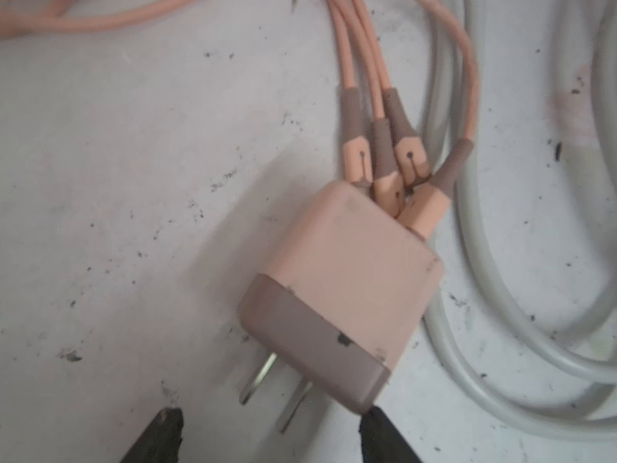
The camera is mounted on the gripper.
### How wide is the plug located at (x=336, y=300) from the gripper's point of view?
41 mm

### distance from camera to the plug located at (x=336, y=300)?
87 mm

